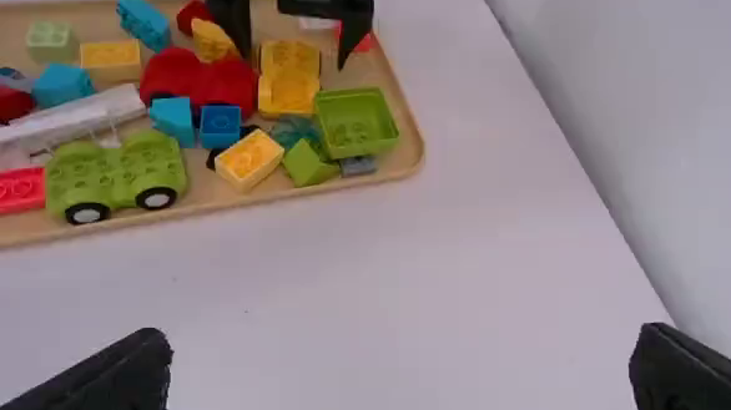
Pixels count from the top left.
Q: Seen from the camera, does reaching the small blue brick at (221, 127) from its left put the hand between the red brick at (21, 188) and the small blue brick at (221, 127)?
(a) yes
(b) no
A: a
Q: To set a sponge in the opposite half of the image from the small blue brick at (221, 127), should the robot put it in the right or left half?
(a) right
(b) left
A: a
Q: Suppose a robot must pull the red brick at (21, 188), not push it, so it ends up further off-centre in the image. Which side of the red brick at (21, 188) should the gripper hold, left or right?
(a) right
(b) left
A: b
